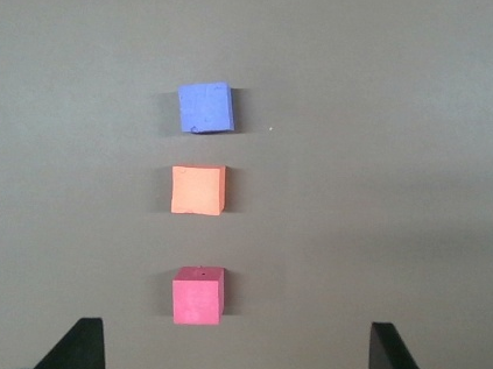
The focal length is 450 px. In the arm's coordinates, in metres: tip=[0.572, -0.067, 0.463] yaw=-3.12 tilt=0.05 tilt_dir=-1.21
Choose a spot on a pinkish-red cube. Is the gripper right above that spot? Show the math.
Pinkish-red cube: pixel (198, 295)
Where the gripper would land: (264, 207)
Gap right in the picture ≈ -0.086 m
Gap up in the picture ≈ -0.106 m
Picture right, in the arm's axes = (cos(yaw), sin(yaw)) = (cos(-3.12), sin(-3.12)) = (-1.000, -0.022)
Picture up, in the arm's axes = (-sin(yaw), cos(yaw)) = (0.022, -1.000)
Move = gap right × picture right + gap up × picture up = -0.086 × (-1.000, -0.022) + (-0.106) × (0.022, -1.000) = (0.084, 0.108) m
Goal = tip + move = (0.572, -0.067) + (0.084, 0.108) = (0.656, 0.041) m
Distance to move = √(0.084² + 0.108²) = 0.137 m
Lined up (within 0.02 m)? 0.137 ≥ 0.02, so no
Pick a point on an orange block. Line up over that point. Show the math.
Orange block: pixel (198, 189)
Where the gripper would land: (264, 207)
Gap right in the picture ≈ -0.080 m
Gap up in the picture ≈ 0.032 m
Picture right, in the arm's axes = (cos(yaw), sin(yaw)) = (cos(-3.12), sin(-3.12)) = (-1.000, -0.022)
Picture up, in the arm's axes = (-sin(yaw), cos(yaw)) = (0.022, -1.000)
Move = gap right × picture right + gap up × picture up = -0.080 × (-1.000, -0.022) + 0.032 × (0.022, -1.000) = (0.081, -0.030) m
Goal = tip + move = (0.572, -0.067) + (0.081, -0.030) = (0.653, -0.097) m
Distance to move = √(0.081² + (-0.030)²) = 0.086 m
Already lined up (within 0.02 m)? 0.086 ≥ 0.02, so no
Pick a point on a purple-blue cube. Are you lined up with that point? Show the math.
Purple-blue cube: pixel (205, 108)
Where the gripper would land: (264, 207)
Gap right in the picture ≈ -0.069 m
Gap up in the picture ≈ 0.132 m
Picture right, in the arm's axes = (cos(yaw), sin(yaw)) = (cos(-3.12), sin(-3.12)) = (-1.000, -0.022)
Picture up, in the arm's axes = (-sin(yaw), cos(yaw)) = (0.022, -1.000)
Move = gap right × picture right + gap up × picture up = -0.069 × (-1.000, -0.022) + 0.132 × (0.022, -1.000) = (0.072, -0.130) m
Goal = tip + move = (0.572, -0.067) + (0.072, -0.130) = (0.644, -0.197) m
Distance to move = √(0.072² + (-0.130)²) = 0.149 m
Lined up (within 0.02 m)? 0.149 ≥ 0.02, so no
